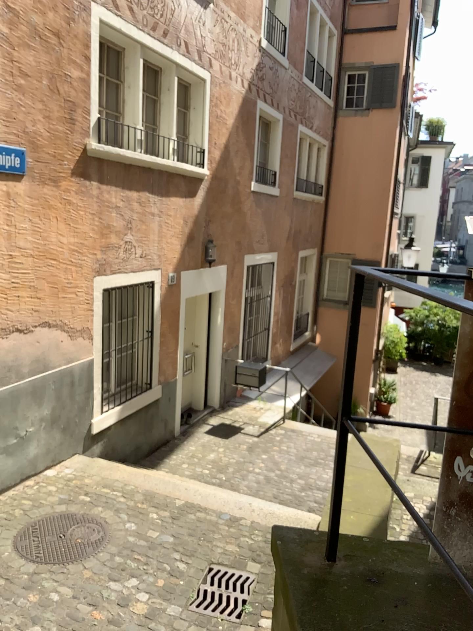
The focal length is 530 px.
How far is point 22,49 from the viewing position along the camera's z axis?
425cm

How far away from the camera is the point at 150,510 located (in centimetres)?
464

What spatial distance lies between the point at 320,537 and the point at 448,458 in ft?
1.58

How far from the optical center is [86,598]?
3.43 metres

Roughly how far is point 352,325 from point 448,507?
0.66m

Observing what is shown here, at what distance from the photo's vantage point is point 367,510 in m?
4.05

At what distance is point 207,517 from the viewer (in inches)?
179

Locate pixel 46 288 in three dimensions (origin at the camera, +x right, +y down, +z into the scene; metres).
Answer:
(-1.77, -0.23, 4.90)

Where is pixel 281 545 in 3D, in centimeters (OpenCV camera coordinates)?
(14, 73, 167)

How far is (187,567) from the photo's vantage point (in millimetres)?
3871

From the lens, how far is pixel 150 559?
3.95 meters

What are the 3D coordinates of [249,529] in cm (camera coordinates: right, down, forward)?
(9, 181, 440)

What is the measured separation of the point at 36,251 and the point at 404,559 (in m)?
4.09

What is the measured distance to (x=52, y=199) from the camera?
4816mm

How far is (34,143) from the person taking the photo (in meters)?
4.53
